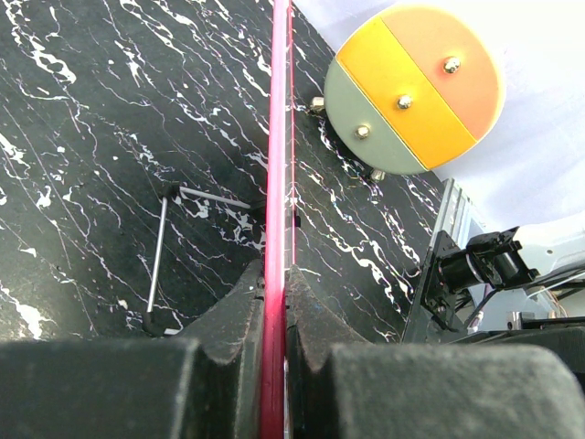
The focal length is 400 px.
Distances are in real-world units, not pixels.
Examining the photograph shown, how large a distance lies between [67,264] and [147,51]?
28.6 cm

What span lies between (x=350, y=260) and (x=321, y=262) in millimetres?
58

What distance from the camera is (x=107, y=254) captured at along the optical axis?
34.1 cm

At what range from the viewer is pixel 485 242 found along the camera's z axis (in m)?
0.609

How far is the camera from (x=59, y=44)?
39.7cm

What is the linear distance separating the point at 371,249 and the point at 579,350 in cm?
38.7

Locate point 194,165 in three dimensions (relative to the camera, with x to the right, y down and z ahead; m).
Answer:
(-0.112, -0.060, 0.445)

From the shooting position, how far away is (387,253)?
61.7 cm

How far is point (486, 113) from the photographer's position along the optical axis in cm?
53.3

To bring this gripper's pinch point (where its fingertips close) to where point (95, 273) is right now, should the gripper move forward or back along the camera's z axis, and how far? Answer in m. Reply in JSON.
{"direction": "forward", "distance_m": 0.179}

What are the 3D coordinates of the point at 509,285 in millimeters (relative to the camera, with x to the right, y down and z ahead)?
(322, 99, 592)

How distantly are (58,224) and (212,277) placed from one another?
0.148 meters

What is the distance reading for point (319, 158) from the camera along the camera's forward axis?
1.984ft

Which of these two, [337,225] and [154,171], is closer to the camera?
[154,171]

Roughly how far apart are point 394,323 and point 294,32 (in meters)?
0.531

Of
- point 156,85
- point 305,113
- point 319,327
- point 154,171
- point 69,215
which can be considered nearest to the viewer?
point 319,327

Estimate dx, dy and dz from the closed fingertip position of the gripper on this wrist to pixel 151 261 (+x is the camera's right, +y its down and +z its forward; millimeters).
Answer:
(-125, 20, 215)

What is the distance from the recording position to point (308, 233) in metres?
0.520

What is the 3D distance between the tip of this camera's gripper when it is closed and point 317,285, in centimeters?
34.8

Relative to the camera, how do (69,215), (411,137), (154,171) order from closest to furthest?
(69,215)
(154,171)
(411,137)

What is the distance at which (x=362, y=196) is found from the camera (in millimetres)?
638

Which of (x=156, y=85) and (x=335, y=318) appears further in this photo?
(x=156, y=85)

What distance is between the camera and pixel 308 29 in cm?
76.0

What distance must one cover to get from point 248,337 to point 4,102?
379 millimetres

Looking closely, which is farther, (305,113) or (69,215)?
(305,113)

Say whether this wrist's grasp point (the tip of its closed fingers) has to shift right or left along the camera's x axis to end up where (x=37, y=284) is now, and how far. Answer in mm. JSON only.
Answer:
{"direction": "left", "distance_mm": 191}

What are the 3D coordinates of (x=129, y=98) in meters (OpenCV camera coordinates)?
(-0.178, -0.132, 0.425)
